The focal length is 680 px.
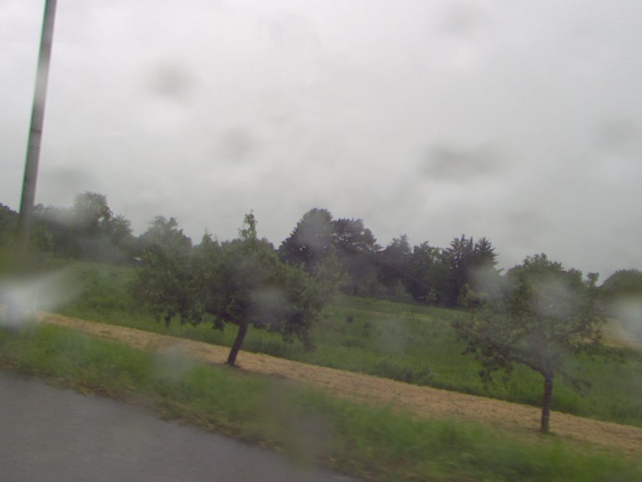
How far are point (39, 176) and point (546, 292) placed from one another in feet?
44.9

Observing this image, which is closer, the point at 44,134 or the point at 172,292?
the point at 44,134

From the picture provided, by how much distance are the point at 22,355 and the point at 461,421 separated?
12.5 m

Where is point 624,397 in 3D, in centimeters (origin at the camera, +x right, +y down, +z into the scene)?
(1247, 619, 2759)

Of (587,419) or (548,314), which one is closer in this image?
(548,314)

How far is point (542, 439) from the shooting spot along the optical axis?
1617 centimetres

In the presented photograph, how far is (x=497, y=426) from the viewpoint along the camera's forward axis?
57.2ft

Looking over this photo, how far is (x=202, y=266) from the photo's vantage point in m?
20.7

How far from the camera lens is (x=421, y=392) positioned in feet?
86.2

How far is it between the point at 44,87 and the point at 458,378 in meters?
25.9

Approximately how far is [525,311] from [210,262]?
347 inches

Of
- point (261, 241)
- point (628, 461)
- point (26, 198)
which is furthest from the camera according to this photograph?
point (261, 241)

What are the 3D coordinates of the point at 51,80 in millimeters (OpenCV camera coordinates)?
(-2882, -1636, 7457)

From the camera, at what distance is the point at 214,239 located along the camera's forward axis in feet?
75.9

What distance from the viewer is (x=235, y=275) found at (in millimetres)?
20589

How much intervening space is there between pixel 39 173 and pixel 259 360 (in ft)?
75.1

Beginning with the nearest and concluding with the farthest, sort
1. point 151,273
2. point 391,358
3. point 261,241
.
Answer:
point 151,273 < point 261,241 < point 391,358

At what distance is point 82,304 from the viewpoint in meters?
48.4

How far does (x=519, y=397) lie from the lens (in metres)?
28.0

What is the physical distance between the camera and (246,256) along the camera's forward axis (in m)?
20.4

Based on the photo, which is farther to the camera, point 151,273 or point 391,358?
point 391,358

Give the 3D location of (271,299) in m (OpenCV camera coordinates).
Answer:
(-1.47, 1.72, 20.47)

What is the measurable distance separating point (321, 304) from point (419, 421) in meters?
6.16
